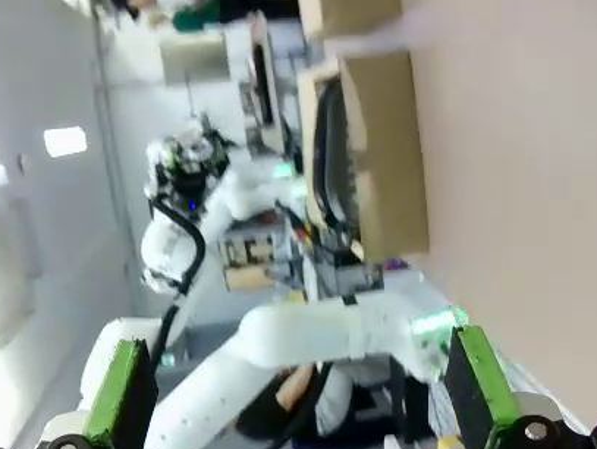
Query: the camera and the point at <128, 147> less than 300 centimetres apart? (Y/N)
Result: N.
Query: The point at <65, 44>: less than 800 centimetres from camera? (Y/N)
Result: Y.
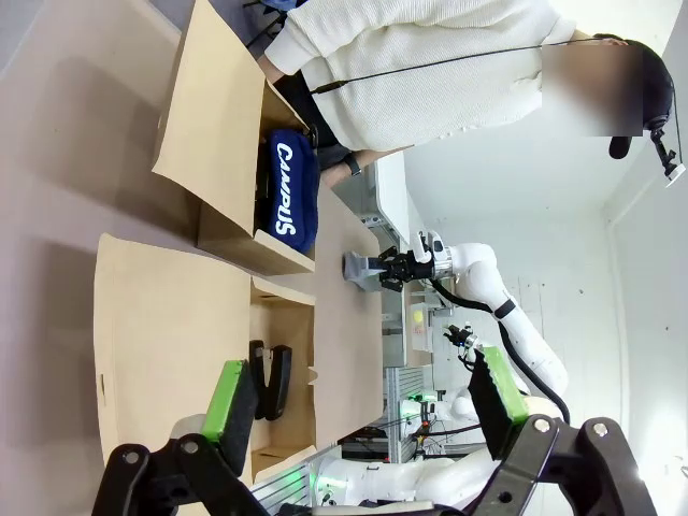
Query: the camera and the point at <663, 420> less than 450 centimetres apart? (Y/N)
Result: Y.
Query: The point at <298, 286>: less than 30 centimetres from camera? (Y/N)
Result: N.
